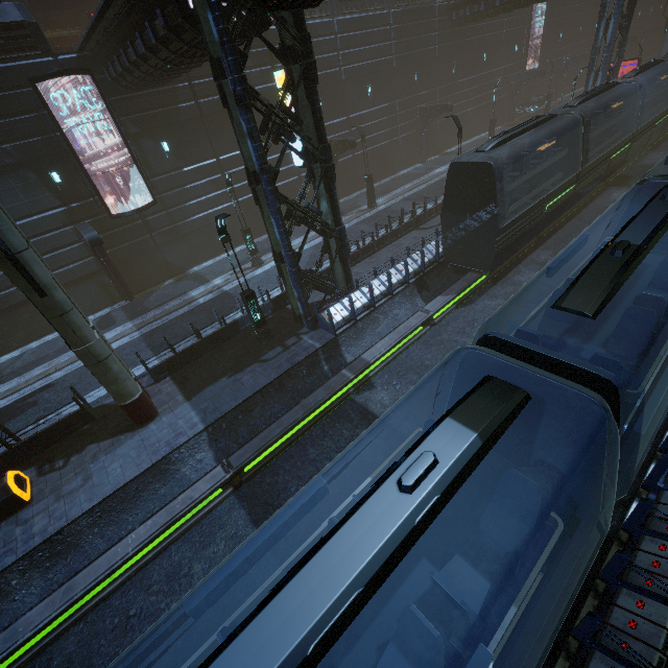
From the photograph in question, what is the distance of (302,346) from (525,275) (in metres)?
11.8

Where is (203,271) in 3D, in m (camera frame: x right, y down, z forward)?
(-8.92, -4.23, 22.73)

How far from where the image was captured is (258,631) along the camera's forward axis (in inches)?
103

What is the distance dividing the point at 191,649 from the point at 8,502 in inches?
282

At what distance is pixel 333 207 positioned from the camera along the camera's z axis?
1319cm

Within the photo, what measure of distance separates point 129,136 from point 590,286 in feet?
76.3

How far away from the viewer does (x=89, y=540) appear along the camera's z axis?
31.8 ft

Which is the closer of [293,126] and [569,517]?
[569,517]

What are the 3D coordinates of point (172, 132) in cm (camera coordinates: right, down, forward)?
(-975, -1221, 2019)

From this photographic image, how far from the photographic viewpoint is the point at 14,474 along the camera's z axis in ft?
34.0

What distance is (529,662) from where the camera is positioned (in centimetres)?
601

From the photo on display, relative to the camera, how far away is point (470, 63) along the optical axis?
34.7 metres

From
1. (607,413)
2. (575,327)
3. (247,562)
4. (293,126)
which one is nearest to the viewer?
(247,562)

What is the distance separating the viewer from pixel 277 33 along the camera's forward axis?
21781mm

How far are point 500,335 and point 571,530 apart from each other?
12.5 feet

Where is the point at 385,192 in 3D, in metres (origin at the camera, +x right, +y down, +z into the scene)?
(4.47, -12.23, 28.88)

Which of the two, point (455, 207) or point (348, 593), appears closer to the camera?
point (348, 593)

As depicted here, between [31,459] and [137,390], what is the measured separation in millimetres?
4657

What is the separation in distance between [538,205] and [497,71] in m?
33.3

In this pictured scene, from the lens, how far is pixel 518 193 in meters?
17.8

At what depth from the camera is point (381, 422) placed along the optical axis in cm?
1148

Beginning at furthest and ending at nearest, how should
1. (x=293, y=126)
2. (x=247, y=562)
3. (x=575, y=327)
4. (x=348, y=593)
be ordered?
1. (x=293, y=126)
2. (x=575, y=327)
3. (x=247, y=562)
4. (x=348, y=593)
